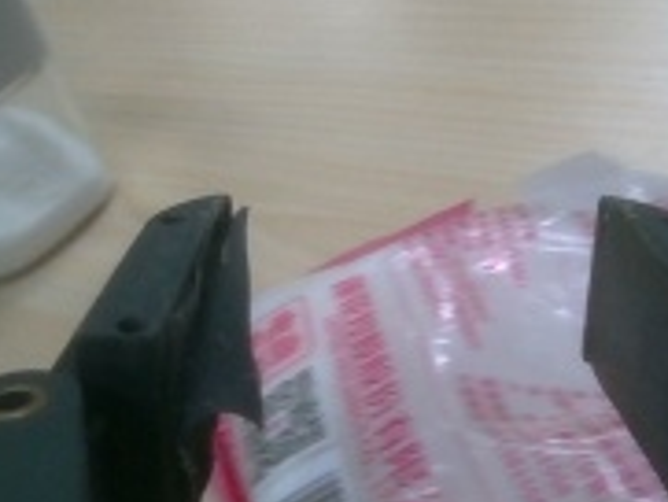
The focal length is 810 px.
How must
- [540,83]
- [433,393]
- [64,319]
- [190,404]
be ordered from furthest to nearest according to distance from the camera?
[540,83] → [64,319] → [433,393] → [190,404]

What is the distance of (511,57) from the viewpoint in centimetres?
35.5

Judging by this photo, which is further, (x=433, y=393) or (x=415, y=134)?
(x=415, y=134)

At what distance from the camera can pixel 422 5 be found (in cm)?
41.4

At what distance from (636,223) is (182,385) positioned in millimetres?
56

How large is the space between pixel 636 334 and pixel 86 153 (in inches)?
10.67

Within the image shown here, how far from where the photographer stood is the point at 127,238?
31.5cm

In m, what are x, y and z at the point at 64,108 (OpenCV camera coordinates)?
(-0.104, -0.055, 0.308)

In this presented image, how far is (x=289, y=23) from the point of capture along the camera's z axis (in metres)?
0.434

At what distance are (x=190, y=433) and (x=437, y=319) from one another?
10.5 centimetres

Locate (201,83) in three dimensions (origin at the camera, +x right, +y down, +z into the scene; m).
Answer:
(-0.067, -0.085, 0.403)

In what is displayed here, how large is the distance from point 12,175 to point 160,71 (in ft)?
0.487

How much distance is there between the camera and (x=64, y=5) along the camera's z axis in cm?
53.7

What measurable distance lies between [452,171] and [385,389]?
15.2 cm

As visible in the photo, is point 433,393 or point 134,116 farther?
point 134,116

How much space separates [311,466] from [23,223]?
19.1cm

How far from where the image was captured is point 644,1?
367 millimetres

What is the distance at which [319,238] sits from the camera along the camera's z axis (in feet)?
0.946

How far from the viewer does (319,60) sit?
39.3cm

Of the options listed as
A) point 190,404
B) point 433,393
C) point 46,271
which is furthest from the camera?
point 46,271

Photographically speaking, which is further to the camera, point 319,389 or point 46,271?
point 46,271

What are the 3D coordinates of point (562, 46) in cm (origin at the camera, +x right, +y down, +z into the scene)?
(10.2, -9.2, 35.3)

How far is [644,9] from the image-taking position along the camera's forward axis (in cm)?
36.1
